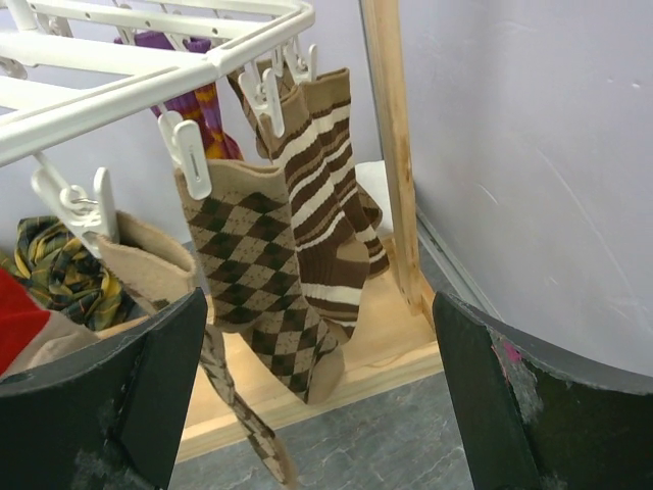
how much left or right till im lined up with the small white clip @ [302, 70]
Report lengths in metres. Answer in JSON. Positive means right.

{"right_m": -0.018}

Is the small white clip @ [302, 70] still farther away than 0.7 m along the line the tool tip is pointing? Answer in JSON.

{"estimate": false}

